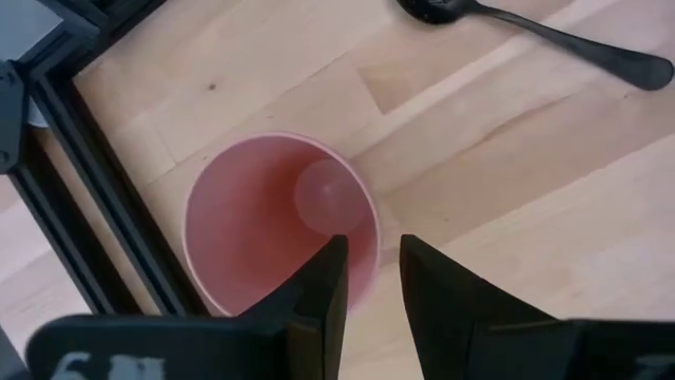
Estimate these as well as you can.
> how far forward along the approach axis is the small pink-red round cup located at (x=281, y=221) relative to the finger tips
No need to be exact. Spell it out.
one hundred one millimetres
> If the jaws kept going straight ahead, would they pass within 40 millimetres of the small pink-red round cup located at (x=281, y=221)? Answer yes or no.
no
